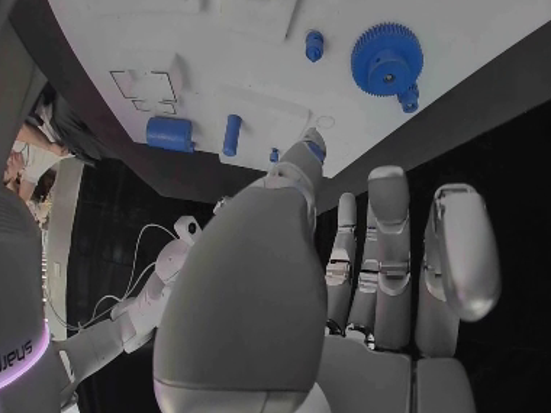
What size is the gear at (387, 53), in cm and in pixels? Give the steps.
Physical span ≈ 4.9 cm
Edge pixels: (387, 23), (387, 94)
Apparent span = 94 - 23 = 71 px
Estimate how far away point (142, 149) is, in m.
0.29
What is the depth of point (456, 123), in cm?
19.0
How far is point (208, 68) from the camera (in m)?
0.15
